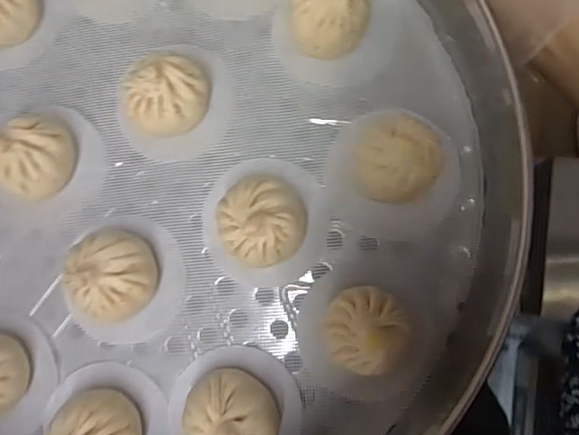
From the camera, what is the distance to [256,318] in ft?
1.25

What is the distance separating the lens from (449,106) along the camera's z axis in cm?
38.2

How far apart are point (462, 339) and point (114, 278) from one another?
0.24m

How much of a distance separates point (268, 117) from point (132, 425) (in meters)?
0.25

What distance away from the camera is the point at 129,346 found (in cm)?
38.1

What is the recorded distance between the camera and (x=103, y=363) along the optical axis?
0.38 m

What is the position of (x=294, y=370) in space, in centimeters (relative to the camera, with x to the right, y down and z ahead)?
(0.3, 11.4, 37.1)

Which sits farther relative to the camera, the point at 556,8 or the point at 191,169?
the point at 191,169

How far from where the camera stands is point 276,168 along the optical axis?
1.280ft

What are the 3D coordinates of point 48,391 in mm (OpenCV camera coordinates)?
(-184, 133, 373)

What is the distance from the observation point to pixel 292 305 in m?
0.38

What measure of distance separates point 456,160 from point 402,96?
6.3 centimetres

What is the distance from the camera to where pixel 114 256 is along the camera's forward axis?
13.64 inches

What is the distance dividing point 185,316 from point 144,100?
0.16m

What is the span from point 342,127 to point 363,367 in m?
0.18

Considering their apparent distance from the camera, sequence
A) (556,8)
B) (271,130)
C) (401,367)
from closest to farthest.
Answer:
1. (556,8)
2. (401,367)
3. (271,130)

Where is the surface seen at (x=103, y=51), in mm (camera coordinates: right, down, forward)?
(-158, -141, 419)

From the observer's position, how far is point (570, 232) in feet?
2.66

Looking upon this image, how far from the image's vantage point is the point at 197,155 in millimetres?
400

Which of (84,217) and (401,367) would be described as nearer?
(401,367)

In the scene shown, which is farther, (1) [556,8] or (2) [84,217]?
(2) [84,217]

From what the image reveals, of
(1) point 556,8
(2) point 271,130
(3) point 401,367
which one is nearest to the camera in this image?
(1) point 556,8

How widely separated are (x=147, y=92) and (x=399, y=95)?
0.621ft
